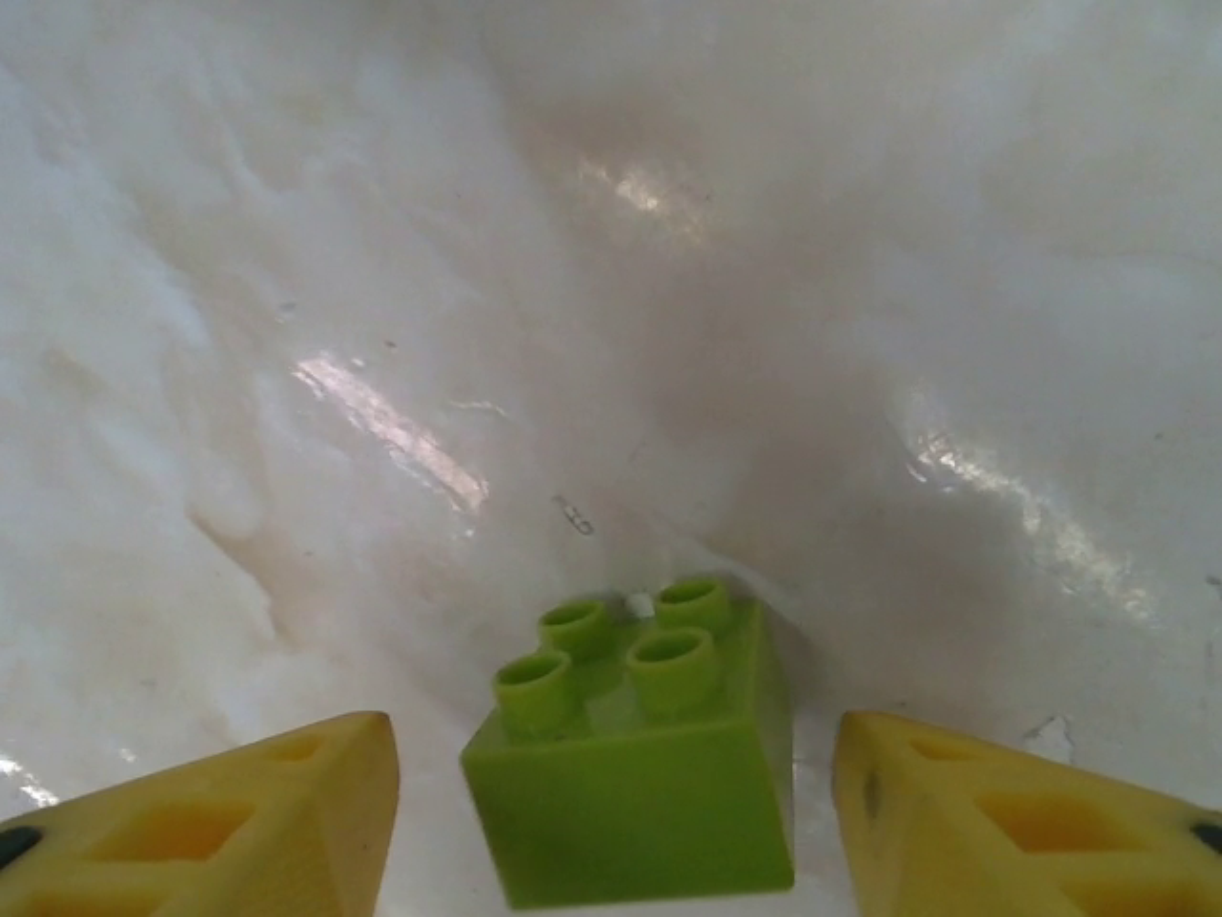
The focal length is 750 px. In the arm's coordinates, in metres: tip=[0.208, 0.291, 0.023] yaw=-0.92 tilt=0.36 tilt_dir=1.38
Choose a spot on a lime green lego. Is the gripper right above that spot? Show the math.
Lime green lego: pixel (631, 778)
Going straight down, the gripper lands at: (616, 750)
Gap right in the image ≈ 0.005 m
Gap up in the image ≈ 0.005 m (measured in the arm's xy plane; from this camera angle, the point appears below the landing spot)
Image right, in the arm's axes = (cos(yaw), sin(yaw)) = (cos(-0.92), sin(-0.92)) = (0.606, -0.796)
Image up, in the arm's axes = (-sin(yaw), cos(yaw)) = (0.796, 0.606)
Move = gap right * image right + gap up * image up = 0.005 * (0.606, -0.796) + 0.005 * (0.796, 0.606) = (0.007, -0.001) m
New position = tip + move = (0.208, 0.291) + (0.007, -0.001) = (0.215, 0.290) m
Distance to move = sqrt(0.007^2 + (-0.001)^2) = 0.007 m
Lined up (within 0.02 m)? 0.007 < 0.02, so yes
